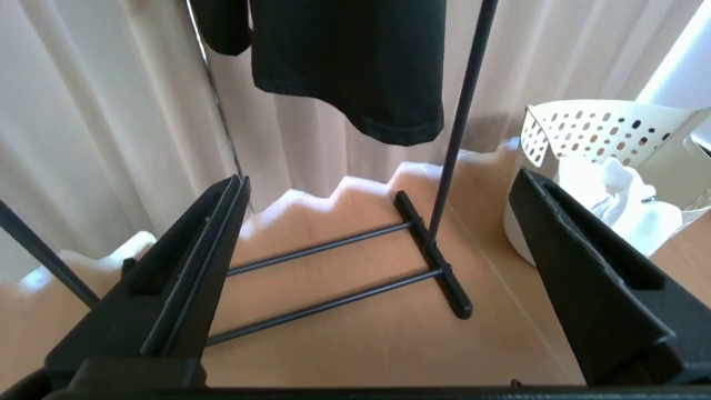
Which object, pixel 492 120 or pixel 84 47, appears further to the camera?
pixel 492 120

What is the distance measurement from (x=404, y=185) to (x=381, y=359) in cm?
56.2

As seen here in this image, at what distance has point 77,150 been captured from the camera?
76.3 centimetres

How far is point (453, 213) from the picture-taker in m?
1.08

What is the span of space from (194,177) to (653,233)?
988mm

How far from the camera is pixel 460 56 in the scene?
3.014 feet

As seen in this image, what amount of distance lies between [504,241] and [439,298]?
273mm

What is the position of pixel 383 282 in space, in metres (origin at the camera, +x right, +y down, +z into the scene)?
(0.078, 0.209, 0.922)

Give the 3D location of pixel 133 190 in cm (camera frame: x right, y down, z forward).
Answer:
(-51.6, -2.4, 84.8)

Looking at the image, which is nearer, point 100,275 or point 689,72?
point 100,275

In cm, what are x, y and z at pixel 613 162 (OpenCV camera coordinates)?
(51.9, -7.5, 71.6)

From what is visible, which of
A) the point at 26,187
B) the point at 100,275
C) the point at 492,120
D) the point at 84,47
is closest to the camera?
the point at 84,47

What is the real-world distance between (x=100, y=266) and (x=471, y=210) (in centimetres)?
104.6

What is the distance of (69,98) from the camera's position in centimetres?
69.0

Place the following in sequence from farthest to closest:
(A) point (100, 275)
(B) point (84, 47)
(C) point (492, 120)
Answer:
(C) point (492, 120), (A) point (100, 275), (B) point (84, 47)

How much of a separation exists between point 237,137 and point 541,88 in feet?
2.99

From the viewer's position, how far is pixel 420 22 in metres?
0.27

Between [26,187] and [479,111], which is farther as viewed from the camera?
[479,111]

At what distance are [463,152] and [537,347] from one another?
65.3cm

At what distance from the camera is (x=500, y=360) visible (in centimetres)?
78.6

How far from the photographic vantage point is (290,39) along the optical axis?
0.37 meters

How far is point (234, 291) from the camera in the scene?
2.979ft

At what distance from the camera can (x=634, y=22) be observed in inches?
41.23
